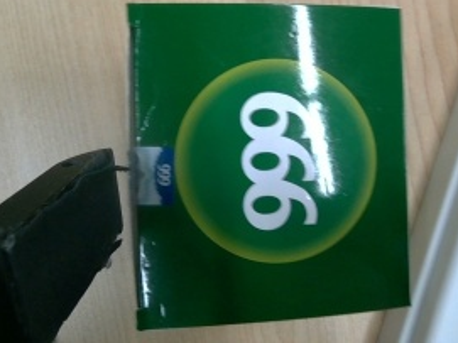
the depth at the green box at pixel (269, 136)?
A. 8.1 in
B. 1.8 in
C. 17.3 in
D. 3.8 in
D
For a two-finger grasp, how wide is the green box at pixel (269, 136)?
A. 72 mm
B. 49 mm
A
